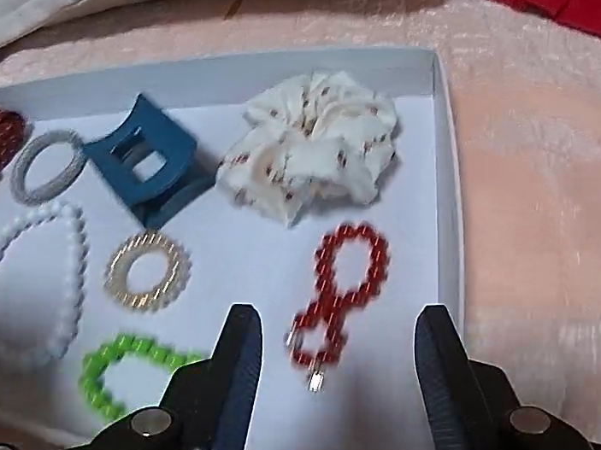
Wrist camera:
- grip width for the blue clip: 47 millimetres
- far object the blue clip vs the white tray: the blue clip
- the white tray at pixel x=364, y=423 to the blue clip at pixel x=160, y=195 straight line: 146 millimetres
